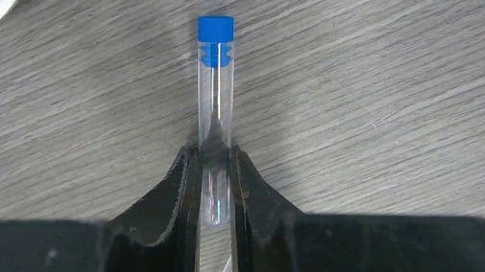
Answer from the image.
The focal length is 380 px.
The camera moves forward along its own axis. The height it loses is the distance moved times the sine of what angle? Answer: 69 deg
